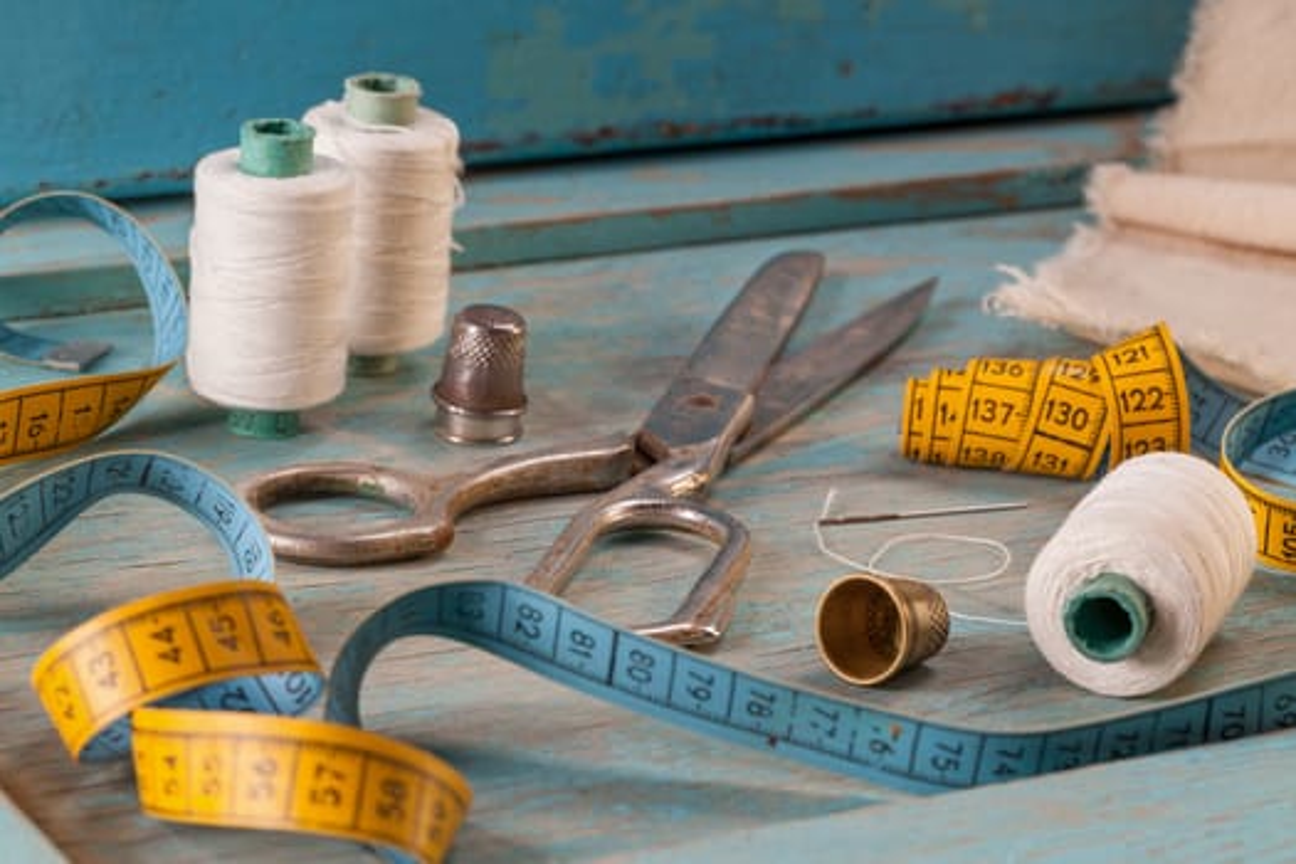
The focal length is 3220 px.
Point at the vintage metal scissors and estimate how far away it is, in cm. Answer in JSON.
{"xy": [628, 465], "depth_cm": 64.8}
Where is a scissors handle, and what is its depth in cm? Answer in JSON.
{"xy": [423, 499], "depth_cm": 62.4}
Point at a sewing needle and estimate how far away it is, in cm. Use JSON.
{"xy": [924, 512], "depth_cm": 65.3}
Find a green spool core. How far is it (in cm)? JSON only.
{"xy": [272, 164], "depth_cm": 64.2}
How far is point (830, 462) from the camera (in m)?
0.67
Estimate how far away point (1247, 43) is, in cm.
84.2
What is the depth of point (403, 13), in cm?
77.9
